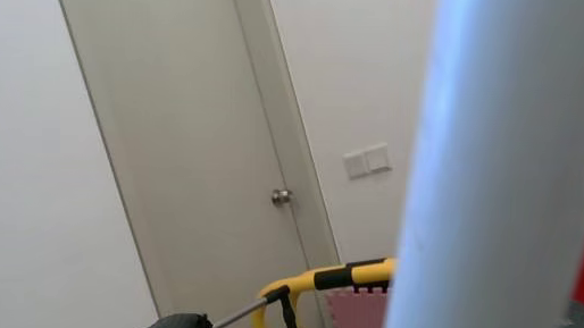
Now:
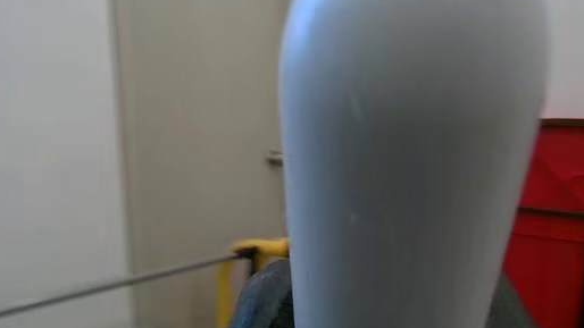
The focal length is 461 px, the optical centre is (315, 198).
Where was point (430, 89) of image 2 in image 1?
out of view
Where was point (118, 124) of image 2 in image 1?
[121, 200]
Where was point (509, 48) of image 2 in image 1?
moved
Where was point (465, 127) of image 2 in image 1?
moved
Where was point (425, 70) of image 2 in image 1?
out of view
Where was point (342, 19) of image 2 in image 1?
moved
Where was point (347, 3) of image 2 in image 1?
moved
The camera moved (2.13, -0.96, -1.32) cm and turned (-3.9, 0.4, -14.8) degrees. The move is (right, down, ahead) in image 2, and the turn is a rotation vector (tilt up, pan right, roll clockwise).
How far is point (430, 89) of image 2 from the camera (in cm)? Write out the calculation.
Match in image 1: out of view, so can't triangulate
Depth ≈ 5.6 cm
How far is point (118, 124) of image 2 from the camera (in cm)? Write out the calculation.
Match in image 1: (121, 200)
Lens distortion: small
Corrected for the turn = (121, 200) rotated by (3.9, -0.4, 14.8) degrees = (126, 118)
Shift in x = 126 - 118 = 8 px, too small to triangulate
Depth ≈ 99.1 cm
